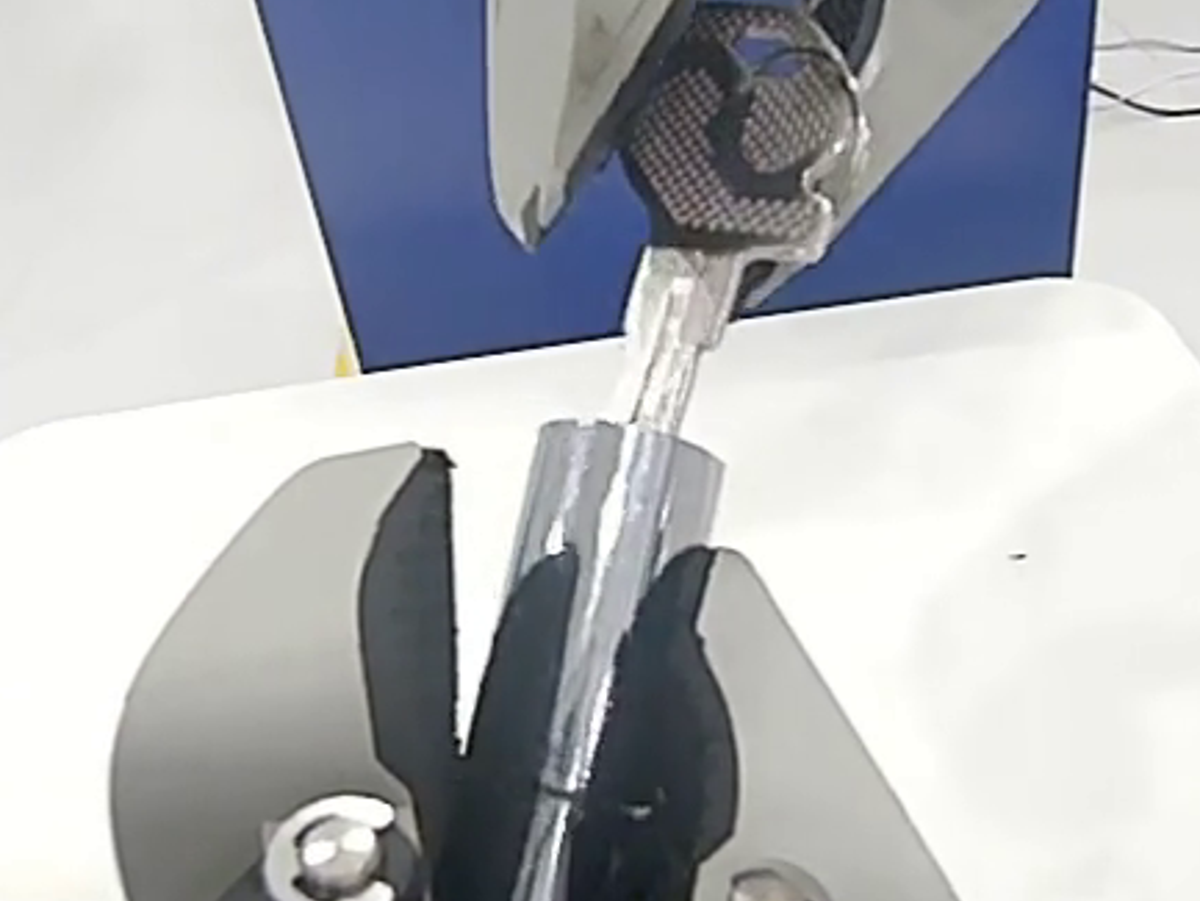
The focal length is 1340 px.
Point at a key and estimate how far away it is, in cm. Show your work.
Location: (749, 162)
Endpoints: (622, 160), (796, 268)
Apparent size = √((796 − 622)² + (268 − 160)²) = 205 px
Real size ≈ 2.1 cm
Distance from the camera = focal length × real size ÷ apparent size = 1340 × 2.1 ÷ 205 = 13.7 cm
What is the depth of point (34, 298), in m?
2.221
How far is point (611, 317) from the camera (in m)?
0.732
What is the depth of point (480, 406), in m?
0.646
